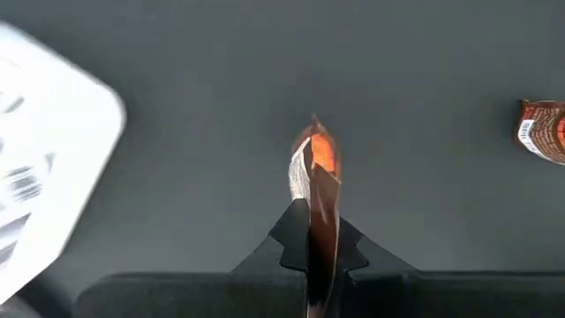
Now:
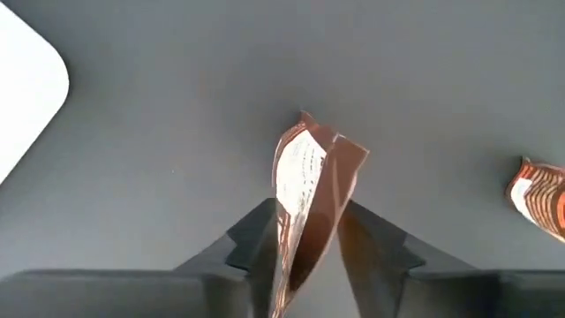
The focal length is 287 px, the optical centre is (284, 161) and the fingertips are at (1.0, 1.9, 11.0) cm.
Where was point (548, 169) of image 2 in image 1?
[545, 104]
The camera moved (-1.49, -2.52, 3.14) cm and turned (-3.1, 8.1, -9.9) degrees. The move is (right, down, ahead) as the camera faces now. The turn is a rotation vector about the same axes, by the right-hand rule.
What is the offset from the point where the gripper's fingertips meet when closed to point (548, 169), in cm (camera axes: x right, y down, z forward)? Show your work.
In image 1: (545, 104)
Lens distortion: small
Corrected for the turn = (545, 104) rotated by (3.1, -8.1, 9.9) degrees = (487, 133)
Parallax in x = 487 - 548 = -61 px
Pixels from centre = 487 - 284 = 203 px
Depth = (focal length * move right - pixels from centre * move ahead) / parallax = (287 * (-1.49) - 203 * 3.14) / (-61) = (-427.63 - 637.42) / (-61) = -1065.05 / (-61) = 17.5 cm
Right of the camera ~ 16.3 cm
Down from the camera ~ 0.4 cm
Offset = (right, down, depth) - fingertips = (16.3, 0.4, 17.5) - (1.0, 1.9, 11.0) = (15.3, -1.5, 6.5) cm
Would closing now pinch that exact spot? no
